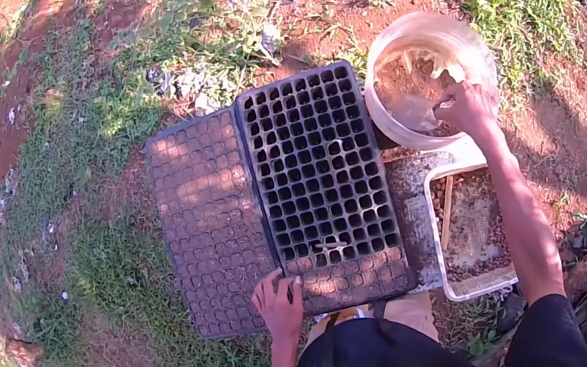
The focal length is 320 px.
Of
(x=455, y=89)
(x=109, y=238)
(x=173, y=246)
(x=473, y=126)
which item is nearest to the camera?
(x=473, y=126)

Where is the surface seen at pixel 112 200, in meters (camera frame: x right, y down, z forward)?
(-1.139, 0.116, 1.747)

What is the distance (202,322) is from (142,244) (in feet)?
3.42

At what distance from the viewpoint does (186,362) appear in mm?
1580

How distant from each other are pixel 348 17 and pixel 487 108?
121.8 centimetres

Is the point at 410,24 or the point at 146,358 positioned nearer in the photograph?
the point at 410,24

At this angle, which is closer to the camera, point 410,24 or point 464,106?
point 464,106

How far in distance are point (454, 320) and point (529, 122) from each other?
3.437 feet

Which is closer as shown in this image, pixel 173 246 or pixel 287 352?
pixel 287 352

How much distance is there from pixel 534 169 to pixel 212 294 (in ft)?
4.90

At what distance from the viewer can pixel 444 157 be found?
65.4 centimetres

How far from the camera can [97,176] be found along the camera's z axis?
183.3 centimetres

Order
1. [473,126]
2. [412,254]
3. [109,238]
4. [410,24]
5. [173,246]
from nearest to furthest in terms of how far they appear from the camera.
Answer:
[473,126] < [410,24] < [412,254] < [173,246] < [109,238]

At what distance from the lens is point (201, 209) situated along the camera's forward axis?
729 mm

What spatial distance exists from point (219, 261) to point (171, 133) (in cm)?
33.5

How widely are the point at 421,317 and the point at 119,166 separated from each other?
187.9cm

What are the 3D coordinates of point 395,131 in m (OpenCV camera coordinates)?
(0.197, -0.100, 0.584)

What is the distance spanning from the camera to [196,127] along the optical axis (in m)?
0.73

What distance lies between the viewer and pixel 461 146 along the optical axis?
0.65 m

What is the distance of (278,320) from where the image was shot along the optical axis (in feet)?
1.90

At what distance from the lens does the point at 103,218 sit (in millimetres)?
1728

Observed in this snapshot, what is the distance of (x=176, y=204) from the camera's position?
0.74 metres

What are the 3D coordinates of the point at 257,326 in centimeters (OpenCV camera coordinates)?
(-9.3, 33.8, 69.7)
